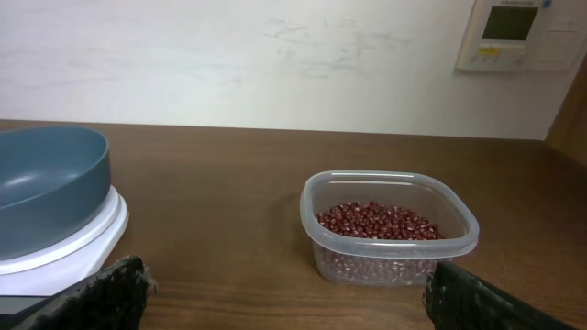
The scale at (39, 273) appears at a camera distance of 26.4 cm.
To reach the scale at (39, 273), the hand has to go left.
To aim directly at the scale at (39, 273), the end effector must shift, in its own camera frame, down.
